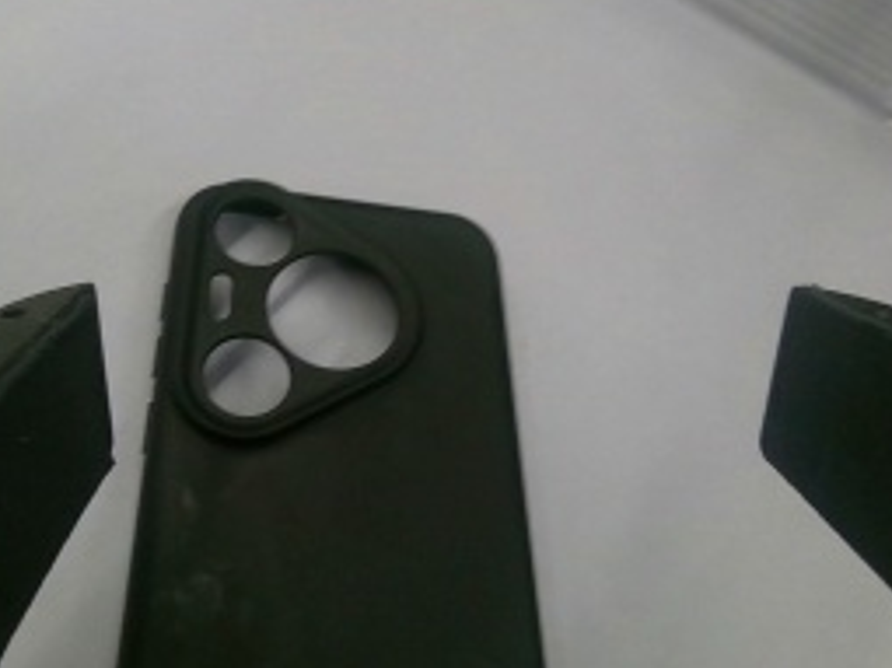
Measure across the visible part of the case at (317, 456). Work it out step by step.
True span ~ 7.5 cm
Endpoints: (148, 456), (519, 456)
Span in the image = 519 - 148 = 371 px
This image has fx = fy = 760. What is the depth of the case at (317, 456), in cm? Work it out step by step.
Distance = focal length * true span / span in the image = 760 * 7.5 / 371 = 15.4 cm
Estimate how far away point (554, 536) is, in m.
0.164
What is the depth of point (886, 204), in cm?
24.2
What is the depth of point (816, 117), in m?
0.257
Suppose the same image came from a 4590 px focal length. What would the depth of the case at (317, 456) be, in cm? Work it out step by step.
Distance = focal length * true span / span in the image = 4590 * 7.5 / 371 = 92.8 cm
